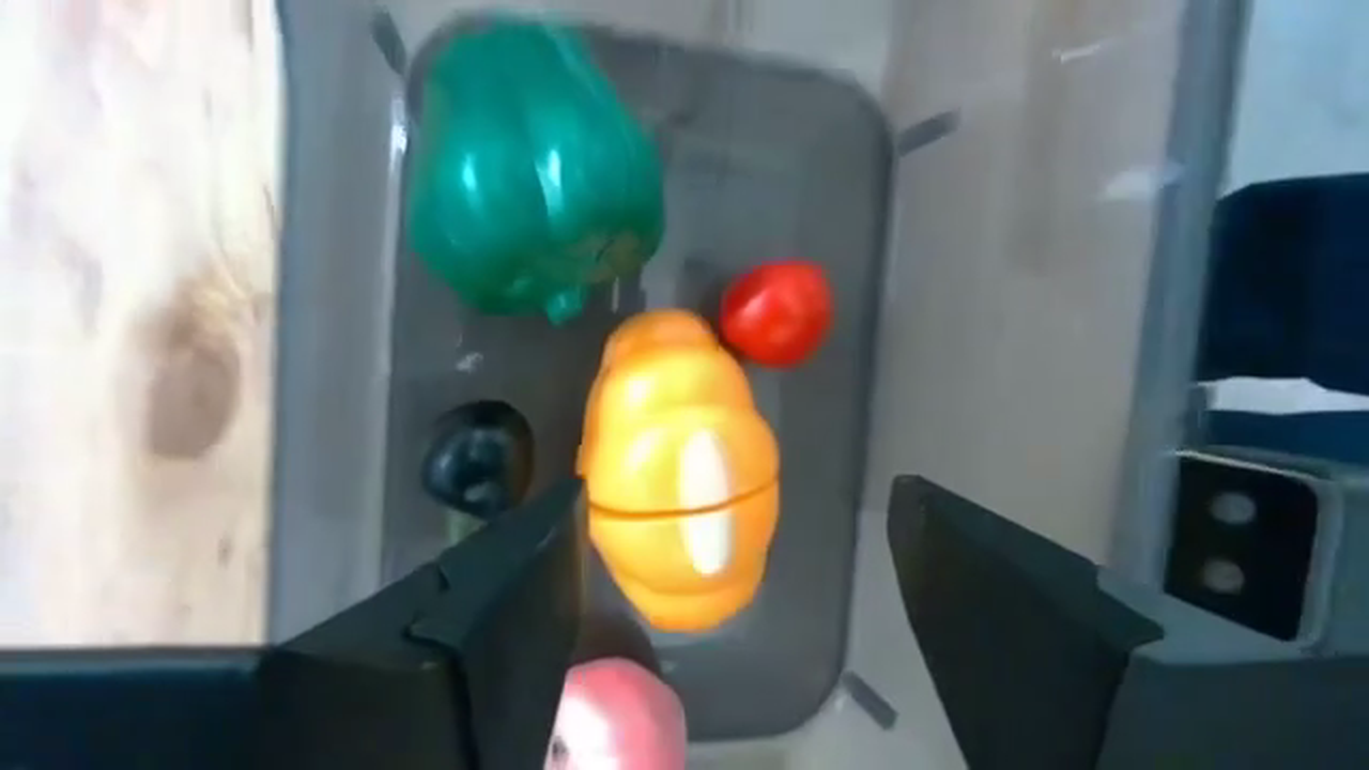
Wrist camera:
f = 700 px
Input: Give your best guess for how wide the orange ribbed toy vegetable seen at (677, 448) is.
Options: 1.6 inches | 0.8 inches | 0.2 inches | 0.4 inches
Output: 1.6 inches
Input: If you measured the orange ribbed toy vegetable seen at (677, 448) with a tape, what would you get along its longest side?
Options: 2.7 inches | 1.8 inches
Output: 2.7 inches
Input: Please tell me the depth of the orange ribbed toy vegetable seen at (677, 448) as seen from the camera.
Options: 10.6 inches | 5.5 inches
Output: 5.5 inches
